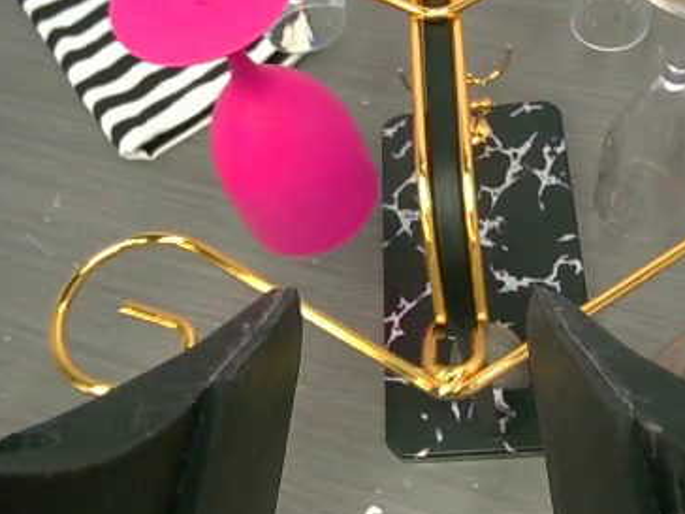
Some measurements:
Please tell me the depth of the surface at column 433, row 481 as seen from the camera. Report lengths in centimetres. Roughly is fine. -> 48 cm.
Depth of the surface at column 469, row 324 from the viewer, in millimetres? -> 265 mm.
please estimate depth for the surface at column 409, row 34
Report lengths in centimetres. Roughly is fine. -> 64 cm.
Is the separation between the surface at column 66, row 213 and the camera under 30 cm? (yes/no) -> No.
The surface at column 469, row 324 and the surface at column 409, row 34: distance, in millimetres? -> 431 mm.
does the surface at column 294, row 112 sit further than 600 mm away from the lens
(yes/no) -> No.
